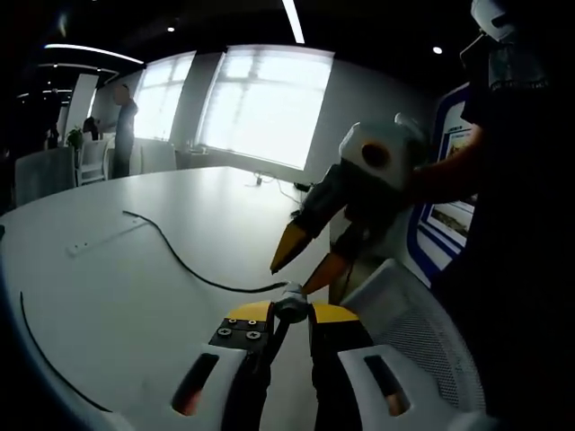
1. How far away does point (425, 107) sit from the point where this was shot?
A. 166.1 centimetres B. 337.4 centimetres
A.
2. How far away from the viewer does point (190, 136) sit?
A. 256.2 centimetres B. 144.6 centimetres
A.
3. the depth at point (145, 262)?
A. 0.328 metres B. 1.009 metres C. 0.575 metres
A.
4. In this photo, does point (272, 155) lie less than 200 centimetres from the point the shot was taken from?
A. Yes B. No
B.
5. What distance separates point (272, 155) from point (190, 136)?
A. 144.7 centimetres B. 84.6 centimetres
A.
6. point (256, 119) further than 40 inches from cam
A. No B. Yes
B.
